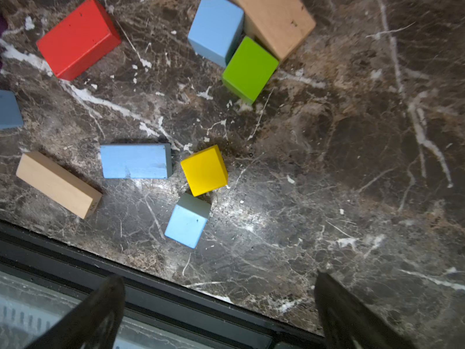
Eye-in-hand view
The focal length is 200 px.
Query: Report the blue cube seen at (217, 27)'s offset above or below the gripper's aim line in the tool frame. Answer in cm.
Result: 11 centimeters up
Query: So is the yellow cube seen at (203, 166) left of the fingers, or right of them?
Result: Left
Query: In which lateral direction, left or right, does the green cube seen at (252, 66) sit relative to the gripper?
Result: Right
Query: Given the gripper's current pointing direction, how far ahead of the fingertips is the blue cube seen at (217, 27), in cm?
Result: 10 centimeters
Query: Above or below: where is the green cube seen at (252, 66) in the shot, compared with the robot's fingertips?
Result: Above
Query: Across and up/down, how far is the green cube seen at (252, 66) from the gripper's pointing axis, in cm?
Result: 2 centimeters right; 9 centimeters up
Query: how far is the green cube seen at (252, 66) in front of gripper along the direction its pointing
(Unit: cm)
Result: 9 centimeters
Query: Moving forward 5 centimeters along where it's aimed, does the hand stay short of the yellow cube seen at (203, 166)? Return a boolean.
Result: True
